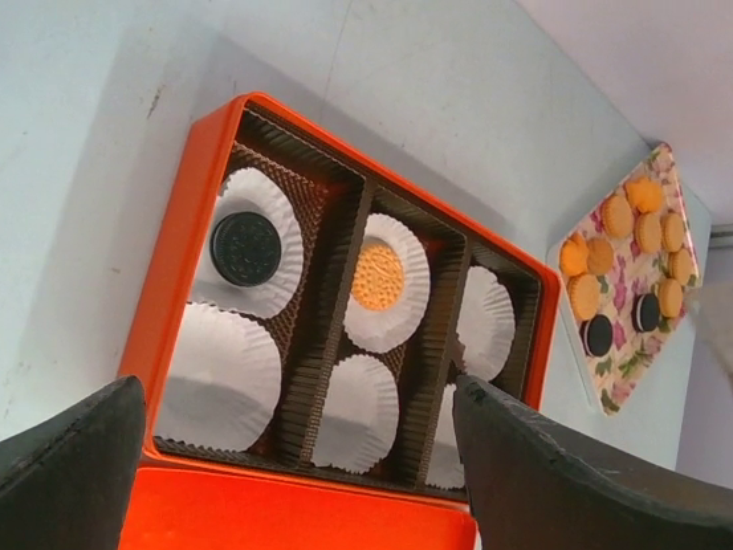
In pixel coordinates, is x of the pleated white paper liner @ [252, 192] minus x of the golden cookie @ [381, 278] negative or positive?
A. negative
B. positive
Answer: A
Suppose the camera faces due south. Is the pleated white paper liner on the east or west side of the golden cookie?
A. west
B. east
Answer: B
